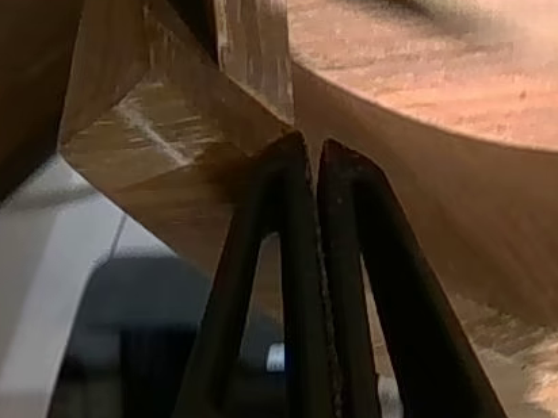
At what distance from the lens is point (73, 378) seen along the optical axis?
639 millimetres

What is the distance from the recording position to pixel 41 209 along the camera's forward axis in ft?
1.731

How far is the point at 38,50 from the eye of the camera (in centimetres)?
77.1

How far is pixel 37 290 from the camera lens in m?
0.557

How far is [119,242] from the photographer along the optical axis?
1.795 feet

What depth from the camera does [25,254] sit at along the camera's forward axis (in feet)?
1.784

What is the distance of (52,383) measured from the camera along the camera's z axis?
1.947ft

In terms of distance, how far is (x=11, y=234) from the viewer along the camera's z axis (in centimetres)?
53.6

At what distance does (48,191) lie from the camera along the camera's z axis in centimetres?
52.2
